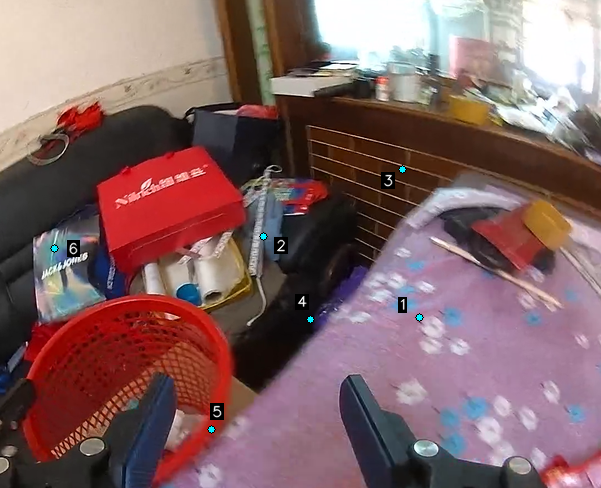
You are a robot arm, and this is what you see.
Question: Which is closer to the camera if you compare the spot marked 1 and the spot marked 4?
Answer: Going with the spot marked 1.

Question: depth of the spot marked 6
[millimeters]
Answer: Estimated at 761 mm.

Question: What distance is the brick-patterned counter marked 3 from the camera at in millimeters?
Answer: The camera is 913 mm from the brick-patterned counter marked 3.

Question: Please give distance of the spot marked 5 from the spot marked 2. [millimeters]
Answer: roughly 713 mm

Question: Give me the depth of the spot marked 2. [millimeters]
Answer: 907 mm, roughly.

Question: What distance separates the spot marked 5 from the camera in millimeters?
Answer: Its depth is about 210 mm.

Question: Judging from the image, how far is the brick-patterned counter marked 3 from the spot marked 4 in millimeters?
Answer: It's about 498 mm.

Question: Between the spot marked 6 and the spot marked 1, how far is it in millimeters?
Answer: Somewhere around 909 mm.

